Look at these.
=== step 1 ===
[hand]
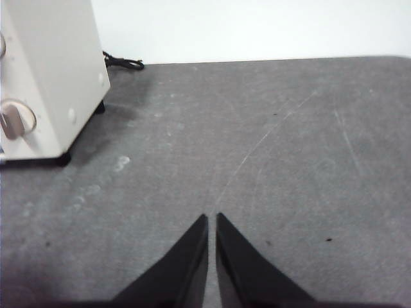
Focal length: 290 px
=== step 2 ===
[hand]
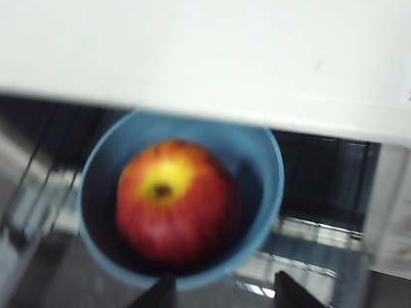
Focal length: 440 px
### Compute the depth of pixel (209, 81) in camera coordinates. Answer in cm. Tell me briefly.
18.1 cm from the camera.

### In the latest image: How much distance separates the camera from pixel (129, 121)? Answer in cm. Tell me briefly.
Approximately 26.6 cm.

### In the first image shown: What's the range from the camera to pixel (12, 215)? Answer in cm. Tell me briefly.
About 28.9 cm.

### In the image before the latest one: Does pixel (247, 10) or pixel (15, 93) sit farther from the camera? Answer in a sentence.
Pixel (247, 10) is the farther one.

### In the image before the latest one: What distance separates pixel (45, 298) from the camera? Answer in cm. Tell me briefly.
Maybe 21.8 cm.

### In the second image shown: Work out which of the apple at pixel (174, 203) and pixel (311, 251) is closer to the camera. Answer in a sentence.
The apple at pixel (174, 203) is closest.

